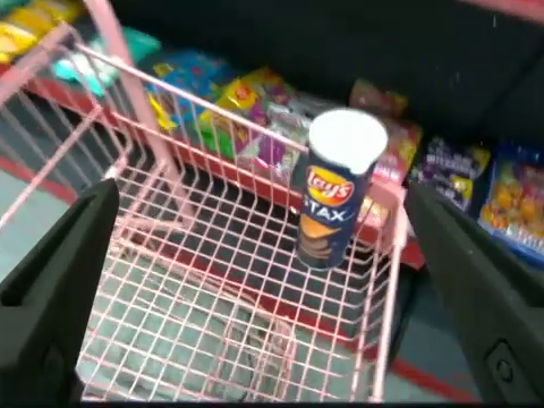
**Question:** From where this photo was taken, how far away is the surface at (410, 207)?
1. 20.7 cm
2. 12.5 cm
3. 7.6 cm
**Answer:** 2. 12.5 cm

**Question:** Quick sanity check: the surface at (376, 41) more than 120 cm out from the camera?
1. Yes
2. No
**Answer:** 2. No

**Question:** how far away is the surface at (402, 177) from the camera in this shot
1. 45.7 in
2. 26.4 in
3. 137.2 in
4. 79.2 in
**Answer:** 2. 26.4 in

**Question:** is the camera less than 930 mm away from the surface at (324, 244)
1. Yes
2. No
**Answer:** 1. Yes

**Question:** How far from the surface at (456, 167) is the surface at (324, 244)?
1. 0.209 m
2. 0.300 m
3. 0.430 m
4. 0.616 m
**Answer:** 3. 0.430 m

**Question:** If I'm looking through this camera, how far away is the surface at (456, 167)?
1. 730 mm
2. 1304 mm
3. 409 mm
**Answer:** 1. 730 mm

